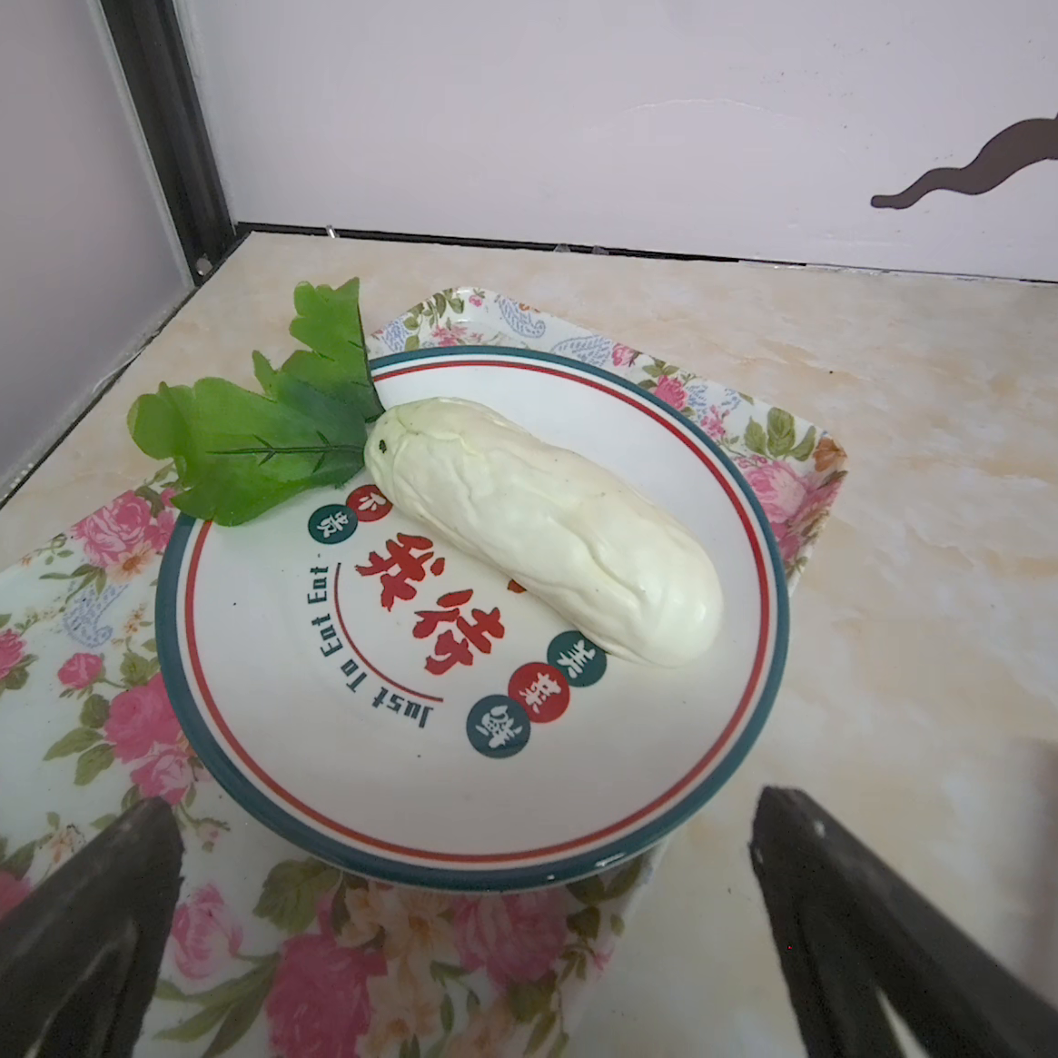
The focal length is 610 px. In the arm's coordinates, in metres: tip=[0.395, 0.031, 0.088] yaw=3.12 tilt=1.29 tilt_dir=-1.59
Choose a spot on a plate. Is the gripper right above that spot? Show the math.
Plate: pixel (400, 711)
Spot straight below the gripper: (463, 959)
Offset right in the image ≈ -0.017 m
Offset up in the image ≈ 0.055 m
Image right, in the arm's axes = (cos(yaw), sin(yaw)) = (cos(3.12), sin(3.12)) = (-1.000, 0.022)
Image up, in the arm's axes = (-sin(yaw), cos(yaw)) = (-0.022, -1.000)
Move = offset right × image right + offset up × image up = -0.017 × (-1.000, 0.022) + 0.055 × (-0.022, -1.000) = (0.016, -0.055) m
New position = tip + move = (0.395, 0.031) + (0.016, -0.055) = (0.411, -0.024) m
Distance to move = √(0.016² + (-0.055)²) = 0.057 m
Lined up (within 0.02 m)? 0.057 ≥ 0.02, so no
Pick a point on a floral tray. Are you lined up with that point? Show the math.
Floral tray: pixel (19, 723)
Spot straight below the gripper: (463, 959)
Offset right in the image ≈ -0.134 m
Offset up in the image ≈ 0.056 m
Image right, in the arm's axes = (cos(yaw), sin(yaw)) = (cos(3.12), sin(3.12)) = (-1.000, 0.022)
Image up, in the arm's axes = (-sin(yaw), cos(yaw)) = (-0.022, -1.000)
Move = offset right × image right + offset up × image up = -0.134 × (-1.000, 0.022) + 0.056 × (-0.022, -1.000) = (0.133, -0.059) m
New position = tip + move = (0.395, 0.031) + (0.133, -0.059) = (0.528, -0.028) m
Distance to move = √(0.133² + (-0.059)²) = 0.145 m
Lined up (within 0.02 m)? 0.145 ≥ 0.02, so no
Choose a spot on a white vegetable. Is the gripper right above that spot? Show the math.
White vegetable: pixel (516, 499)
Spot straight below the gripper: (463, 959)
Offset right in the image ≈ 0.017 m
Offset up in the image ≈ 0.092 m
Image right, in the arm's axes = (cos(yaw), sin(yaw)) = (cos(3.12), sin(3.12)) = (-1.000, 0.022)
Image up, in the arm's axes = (-sin(yaw), cos(yaw)) = (-0.022, -1.000)
Move = offset right × image right + offset up × image up = 0.017 × (-1.000, 0.022) + 0.092 × (-0.022, -1.000) = (-0.019, -0.092) m
New position = tip + move = (0.395, 0.031) + (-0.019, -0.092) = (0.376, -0.061) m
Distance to move = √((-0.019)² + (-0.092)²) = 0.094 m
Lined up (within 0.02 m)? 0.094 ≥ 0.02, so no
